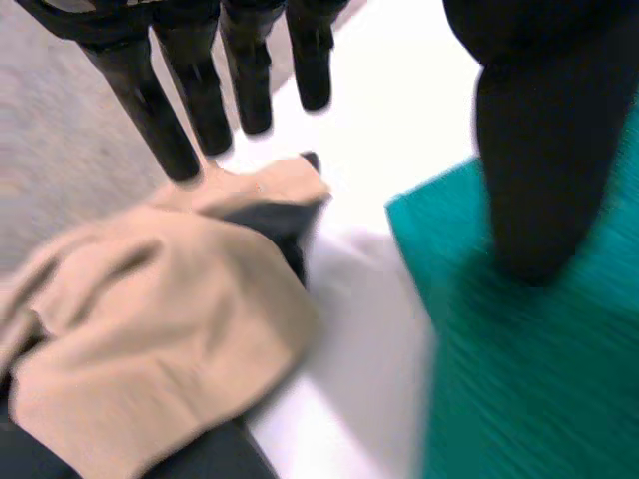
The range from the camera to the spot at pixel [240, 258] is 20.2 centimeters.
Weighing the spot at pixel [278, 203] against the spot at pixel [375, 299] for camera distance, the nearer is the spot at pixel [375, 299].
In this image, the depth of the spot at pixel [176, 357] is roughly 20.1 centimeters.
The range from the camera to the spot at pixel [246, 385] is 19.4 centimeters.
